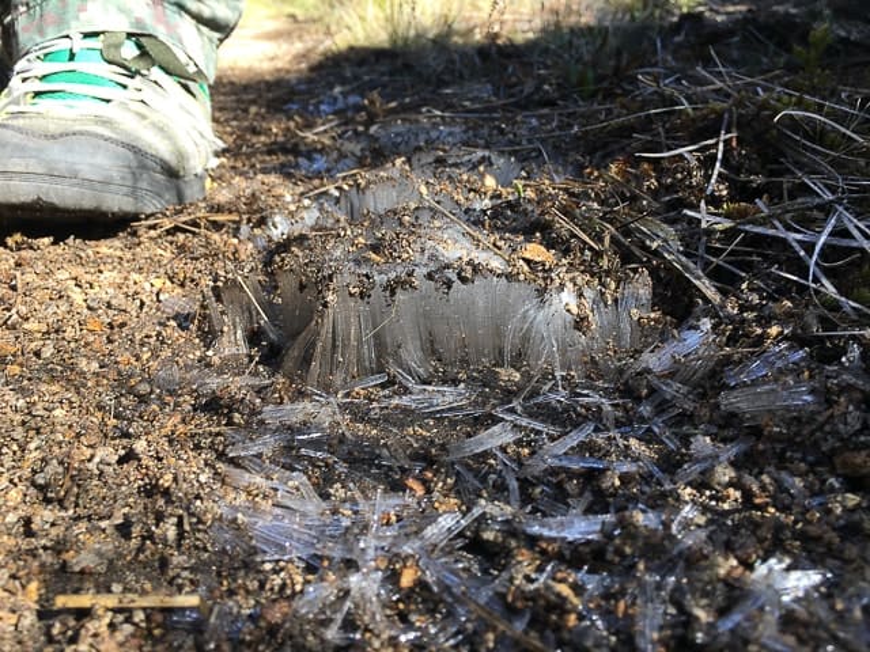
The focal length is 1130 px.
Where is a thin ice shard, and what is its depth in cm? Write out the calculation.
Location: (771, 592)
Edge pixels: (717, 625), (823, 571)
Size in pixels = √((823 − 717)² + (625 − 571)²) = 119 px
Real size ≈ 4.0 cm
Depth = focal length × real size / size in pixels = 1130 × 4.0 / 119 = 38.0 cm
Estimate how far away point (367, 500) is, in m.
0.43
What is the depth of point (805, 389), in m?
0.45
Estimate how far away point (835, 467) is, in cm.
42.5
